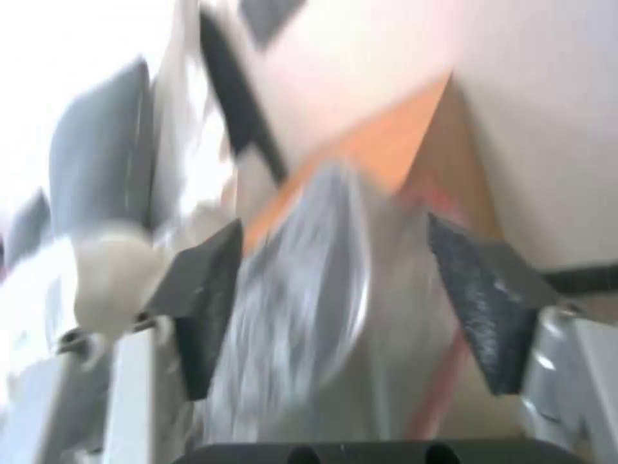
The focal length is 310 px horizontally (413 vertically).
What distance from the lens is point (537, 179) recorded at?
607mm

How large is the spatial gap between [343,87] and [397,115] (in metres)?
0.16

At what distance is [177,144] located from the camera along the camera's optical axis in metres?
0.56

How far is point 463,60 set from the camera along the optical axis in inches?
22.93

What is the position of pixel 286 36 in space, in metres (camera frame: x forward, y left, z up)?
(0.737, 0.053, 0.346)

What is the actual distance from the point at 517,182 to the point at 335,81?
0.42 m

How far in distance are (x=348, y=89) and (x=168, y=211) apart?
43.6 cm

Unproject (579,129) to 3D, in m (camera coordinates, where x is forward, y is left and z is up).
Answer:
(0.542, -0.478, 0.135)

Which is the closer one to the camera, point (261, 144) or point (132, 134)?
point (132, 134)

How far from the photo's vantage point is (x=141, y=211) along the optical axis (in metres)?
0.54

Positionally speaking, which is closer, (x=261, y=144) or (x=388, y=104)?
(x=388, y=104)

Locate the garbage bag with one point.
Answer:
(309, 309)

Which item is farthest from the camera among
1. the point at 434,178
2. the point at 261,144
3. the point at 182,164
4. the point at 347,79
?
the point at 261,144

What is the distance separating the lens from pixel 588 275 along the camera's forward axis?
2.089ft

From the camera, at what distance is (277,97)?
2.690 ft

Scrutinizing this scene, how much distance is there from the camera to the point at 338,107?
0.75 metres

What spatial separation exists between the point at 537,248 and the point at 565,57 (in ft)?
0.97

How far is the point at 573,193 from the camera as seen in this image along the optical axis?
587 mm
